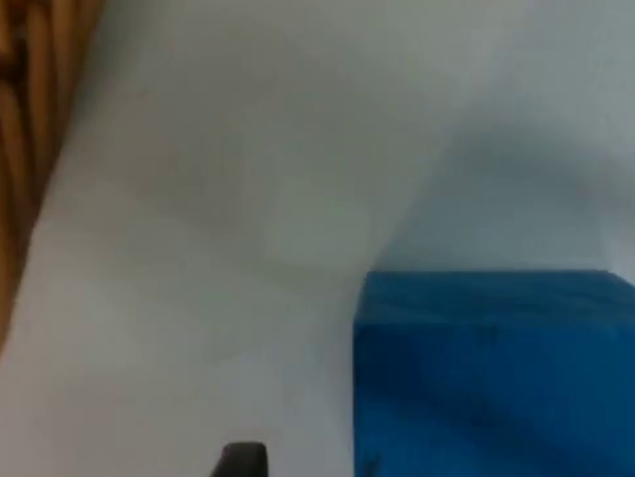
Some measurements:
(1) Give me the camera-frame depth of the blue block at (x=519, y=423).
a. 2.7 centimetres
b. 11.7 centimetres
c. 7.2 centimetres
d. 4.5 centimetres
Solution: b
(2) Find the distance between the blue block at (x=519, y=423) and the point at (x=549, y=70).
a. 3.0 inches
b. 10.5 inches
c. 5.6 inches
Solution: a
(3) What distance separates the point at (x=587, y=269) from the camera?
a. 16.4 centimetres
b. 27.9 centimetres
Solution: a
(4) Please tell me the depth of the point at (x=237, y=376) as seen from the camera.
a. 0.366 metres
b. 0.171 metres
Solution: b
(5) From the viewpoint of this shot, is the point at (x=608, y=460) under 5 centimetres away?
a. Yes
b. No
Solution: b
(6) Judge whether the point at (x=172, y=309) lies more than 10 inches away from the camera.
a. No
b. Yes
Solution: a
